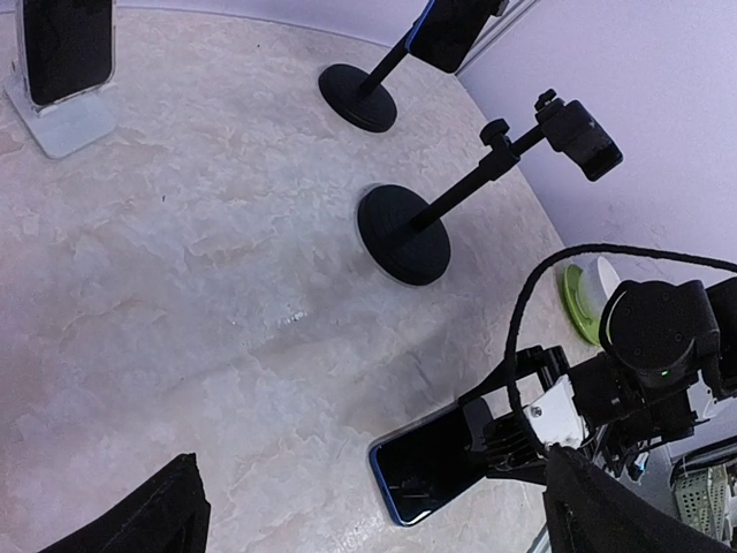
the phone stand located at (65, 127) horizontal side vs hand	left
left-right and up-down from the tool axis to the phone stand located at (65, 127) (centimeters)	23.3 to the left / 8.6 up
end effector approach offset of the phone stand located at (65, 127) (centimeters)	20.0
